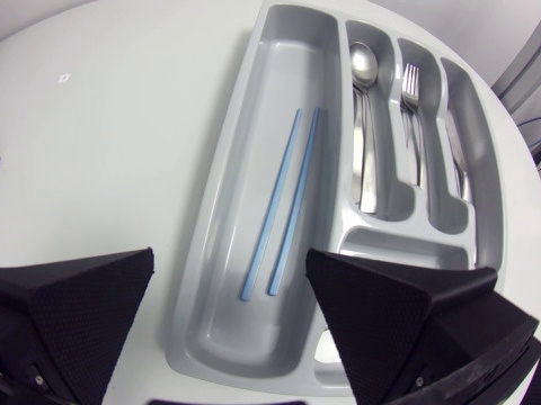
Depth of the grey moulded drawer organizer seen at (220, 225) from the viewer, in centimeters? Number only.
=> 17.3
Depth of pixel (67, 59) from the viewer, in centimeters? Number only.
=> 24.6
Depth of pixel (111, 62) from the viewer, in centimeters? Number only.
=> 24.5
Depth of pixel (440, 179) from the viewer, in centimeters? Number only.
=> 21.6
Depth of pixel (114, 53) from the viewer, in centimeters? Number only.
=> 25.1
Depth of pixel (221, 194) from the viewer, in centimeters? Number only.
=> 16.2
